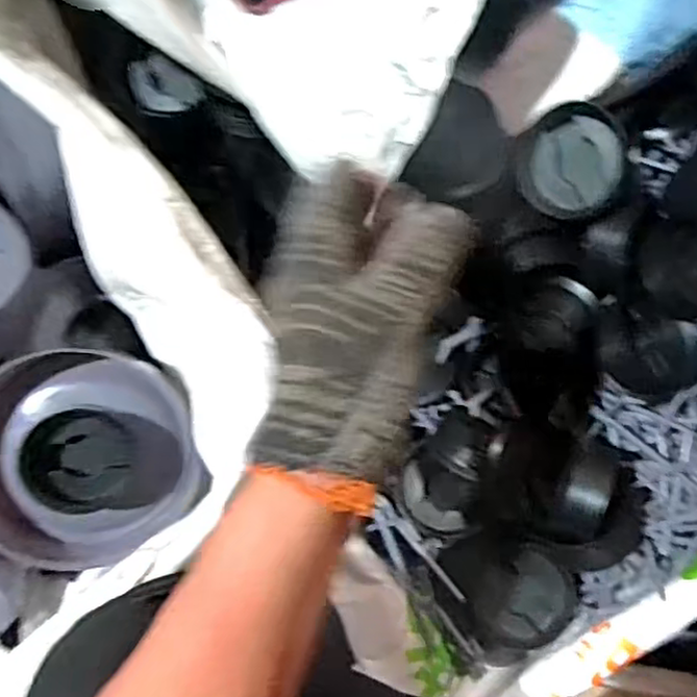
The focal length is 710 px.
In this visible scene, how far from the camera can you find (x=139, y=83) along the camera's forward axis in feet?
1.860

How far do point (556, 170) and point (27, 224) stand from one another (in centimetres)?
40.5

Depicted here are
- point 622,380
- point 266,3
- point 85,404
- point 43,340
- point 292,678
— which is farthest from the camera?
point 43,340

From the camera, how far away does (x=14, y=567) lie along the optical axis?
0.591 m

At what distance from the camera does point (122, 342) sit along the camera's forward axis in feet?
2.088

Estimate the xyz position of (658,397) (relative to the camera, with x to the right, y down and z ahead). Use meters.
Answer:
(0.231, 0.037, 0.494)

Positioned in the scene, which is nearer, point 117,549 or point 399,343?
point 399,343

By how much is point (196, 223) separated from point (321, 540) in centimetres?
24.3

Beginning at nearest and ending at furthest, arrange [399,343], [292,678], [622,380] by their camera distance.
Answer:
1. [399,343]
2. [292,678]
3. [622,380]

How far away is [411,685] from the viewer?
490mm

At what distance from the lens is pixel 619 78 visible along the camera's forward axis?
0.470 m

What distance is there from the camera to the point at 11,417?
57.0 cm

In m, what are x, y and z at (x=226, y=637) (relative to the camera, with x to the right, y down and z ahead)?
(-0.041, 0.104, 0.265)

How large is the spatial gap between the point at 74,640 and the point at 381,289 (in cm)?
25.1

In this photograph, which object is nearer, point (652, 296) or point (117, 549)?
point (652, 296)

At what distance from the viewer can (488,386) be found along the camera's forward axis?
0.541 m

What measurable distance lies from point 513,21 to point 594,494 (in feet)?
1.035

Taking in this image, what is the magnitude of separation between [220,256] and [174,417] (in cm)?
18.7

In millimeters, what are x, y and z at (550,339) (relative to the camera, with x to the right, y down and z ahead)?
(155, -6, 521)

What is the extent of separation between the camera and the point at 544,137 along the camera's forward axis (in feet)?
1.622

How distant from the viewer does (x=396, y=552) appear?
528mm

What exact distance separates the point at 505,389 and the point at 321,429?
30.4cm

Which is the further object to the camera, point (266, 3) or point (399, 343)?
point (266, 3)
